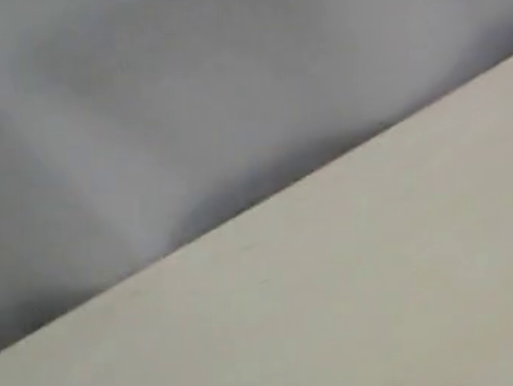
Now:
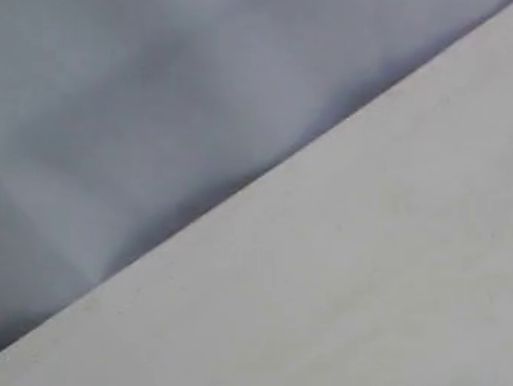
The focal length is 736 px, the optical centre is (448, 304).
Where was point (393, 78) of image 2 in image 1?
out of view
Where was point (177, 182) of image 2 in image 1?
[263, 137]
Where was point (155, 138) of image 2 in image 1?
[236, 75]
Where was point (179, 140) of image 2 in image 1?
[268, 80]
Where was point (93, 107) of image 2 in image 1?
[151, 23]
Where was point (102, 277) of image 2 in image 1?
[158, 253]
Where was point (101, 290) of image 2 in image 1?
[154, 272]
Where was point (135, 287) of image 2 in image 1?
[196, 274]
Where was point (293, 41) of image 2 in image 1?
out of view
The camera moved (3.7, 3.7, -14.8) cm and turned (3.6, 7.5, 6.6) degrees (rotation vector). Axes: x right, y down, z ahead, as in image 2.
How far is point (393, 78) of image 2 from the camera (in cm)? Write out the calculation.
Same point in image 1: out of view, so can't triangulate
Depth ≈ 57.2 cm
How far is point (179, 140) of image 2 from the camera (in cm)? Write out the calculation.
Same point in image 1: (268, 80)
Lens distortion: small
With the camera's turn undone = (268, 80) rotated by (-3.6, -7.5, -6.6) degrees = (143, 149)
Parallax in x = 143 - 179 = -36 px
Pixels from centre = 143 - 448 = -305 px
Depth = (focal length · move right - pixels from centre · move ahead) / parallax = (736 · 3.7 - (-305) · (-14.8)) / (-36) = (2723.2 - 4514) / (-36) = -1790.8 / (-36) = 49.7 cm
